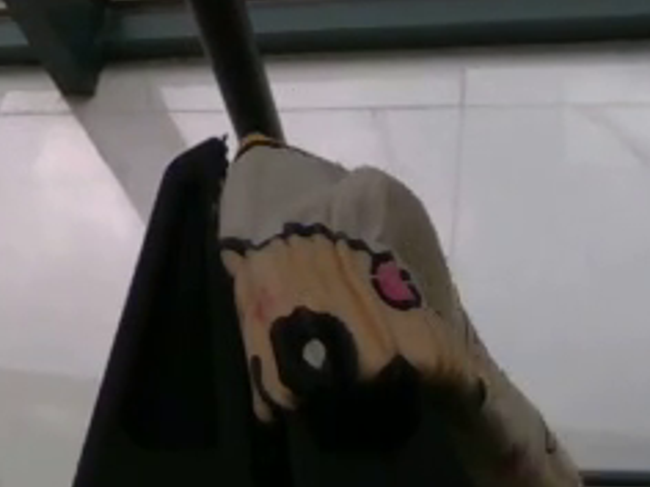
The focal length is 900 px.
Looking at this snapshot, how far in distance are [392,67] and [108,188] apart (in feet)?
1.533

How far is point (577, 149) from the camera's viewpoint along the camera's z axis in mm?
1267

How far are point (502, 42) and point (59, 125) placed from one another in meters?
0.699

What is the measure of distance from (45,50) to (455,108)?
2.081ft

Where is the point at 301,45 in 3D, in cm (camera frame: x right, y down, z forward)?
(-3.9, -30.8, 139.8)

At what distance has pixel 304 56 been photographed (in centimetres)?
140.5

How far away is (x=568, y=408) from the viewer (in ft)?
3.705

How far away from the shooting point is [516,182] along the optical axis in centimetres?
126.1

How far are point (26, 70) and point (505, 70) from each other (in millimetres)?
787

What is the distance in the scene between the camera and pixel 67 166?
1391 mm

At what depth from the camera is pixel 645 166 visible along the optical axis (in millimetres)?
1243

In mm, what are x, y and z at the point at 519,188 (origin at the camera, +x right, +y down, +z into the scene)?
(250, -75, 1257)

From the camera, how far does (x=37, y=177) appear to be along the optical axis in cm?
139.1

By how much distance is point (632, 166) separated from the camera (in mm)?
1247

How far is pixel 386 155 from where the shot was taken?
1296 millimetres

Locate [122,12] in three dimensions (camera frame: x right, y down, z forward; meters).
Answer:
(-0.337, -0.386, 1.449)

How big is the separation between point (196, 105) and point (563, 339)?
63.0 centimetres
